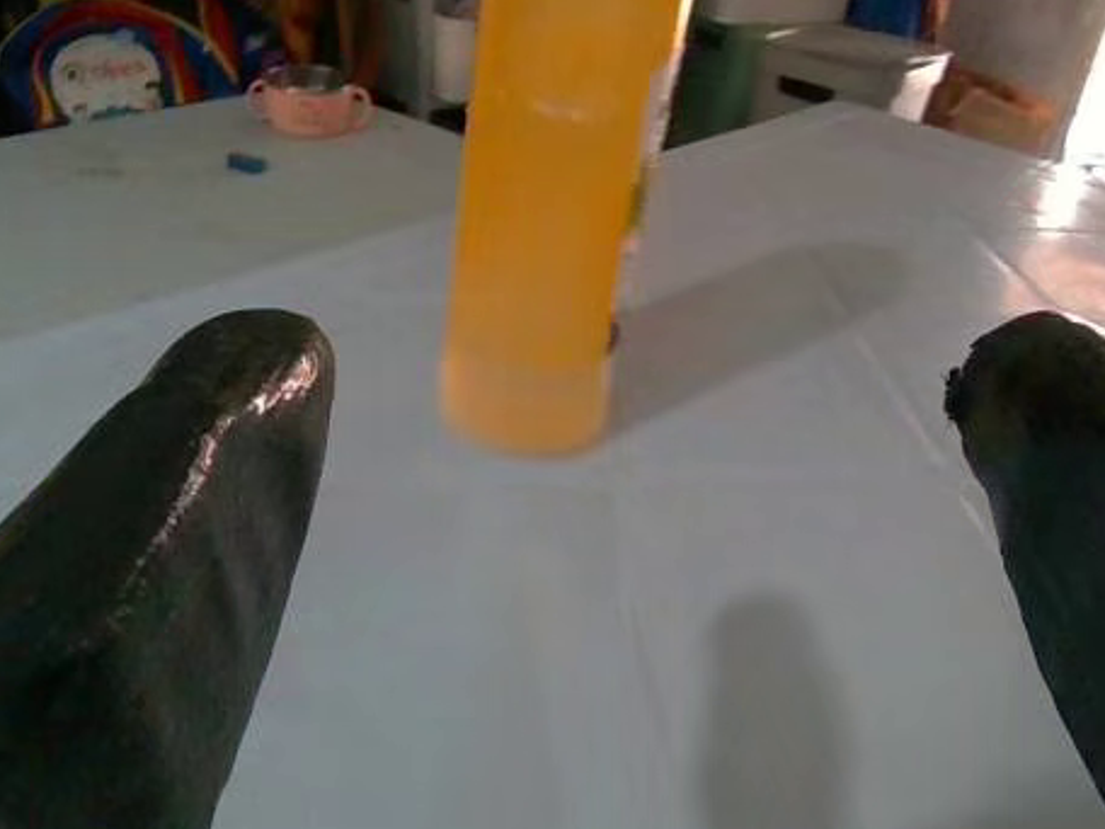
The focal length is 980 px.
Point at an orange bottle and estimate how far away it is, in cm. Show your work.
Pixel: (558, 132)
Endpoints: (472, 73), (666, 114)
Span in pixels = sqrt((666 - 472)**2 + (114 - 73)**2) = 198 px
Physical span ~ 5.1 cm
Distance from the camera = focal length * physical span / span in pixels = 980 * 5.1 / 198 = 25.2 cm
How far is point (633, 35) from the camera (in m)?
0.24
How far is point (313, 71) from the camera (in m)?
1.29
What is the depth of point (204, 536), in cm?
7.0
